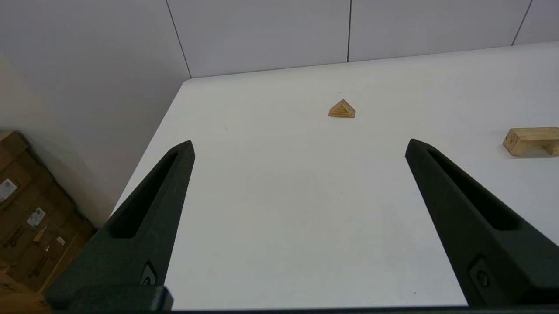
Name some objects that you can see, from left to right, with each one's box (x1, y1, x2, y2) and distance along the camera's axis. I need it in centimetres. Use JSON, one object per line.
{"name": "brown cardboard box", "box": [0, 131, 28, 171], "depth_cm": 86.6}
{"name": "brown cardboard box", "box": [0, 152, 41, 212], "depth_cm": 88.0}
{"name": "brown cardboard box", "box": [7, 243, 56, 292], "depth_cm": 94.1}
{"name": "brown cardboard box", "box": [13, 167, 53, 209], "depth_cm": 93.1}
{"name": "brown cardboard box", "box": [44, 233, 89, 289], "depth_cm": 113.7}
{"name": "wooden triangle block", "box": [328, 99, 355, 118], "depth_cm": 51.6}
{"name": "wooden bridge block", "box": [503, 127, 559, 156], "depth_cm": 39.1}

